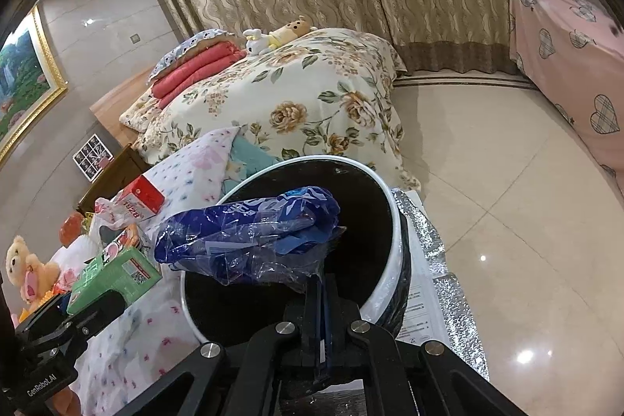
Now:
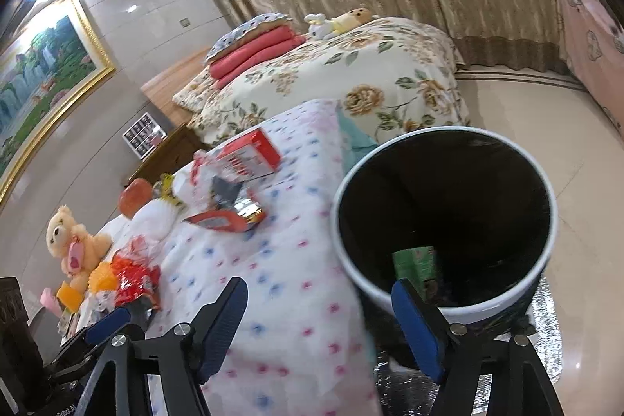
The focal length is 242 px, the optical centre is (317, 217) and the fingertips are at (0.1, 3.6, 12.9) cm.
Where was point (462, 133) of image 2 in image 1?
[323, 162]
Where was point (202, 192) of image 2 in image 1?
[98, 237]
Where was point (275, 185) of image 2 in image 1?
[152, 228]
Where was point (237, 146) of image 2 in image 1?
[126, 192]
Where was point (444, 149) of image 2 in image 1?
[308, 180]
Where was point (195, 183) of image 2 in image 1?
[96, 228]
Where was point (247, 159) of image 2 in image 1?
[135, 204]
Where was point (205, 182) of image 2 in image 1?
[98, 229]
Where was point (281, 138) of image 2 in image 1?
[171, 176]
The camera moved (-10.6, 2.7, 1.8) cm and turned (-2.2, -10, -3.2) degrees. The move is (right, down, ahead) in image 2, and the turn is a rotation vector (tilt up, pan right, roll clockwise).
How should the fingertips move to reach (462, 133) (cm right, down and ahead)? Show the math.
Match in image 1: (323, 162)
Lens distortion: too large to triangulate
Depth ~ 21.2 cm
Right of the camera ~ 15.4 cm
Down from the camera ~ -8.9 cm
From the fingertips = (right, down, depth) - fingertips = (15.4, -8.9, 21.2) - (0.1, 3.6, 12.9) = (15.3, -12.5, 8.3) cm
Between the fingers? no
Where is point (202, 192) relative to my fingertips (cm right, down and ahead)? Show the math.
Match in image 1: (98, 237)
Lens distortion: too large to triangulate
Depth ~ 22.1 cm
Right of the camera ~ -11.5 cm
Down from the camera ~ -2.4 cm
From the fingertips = (right, down, depth) - fingertips = (-11.5, -2.4, 22.1) - (0.1, 3.6, 12.9) = (-11.6, -6.0, 9.2) cm
Between the fingers? no
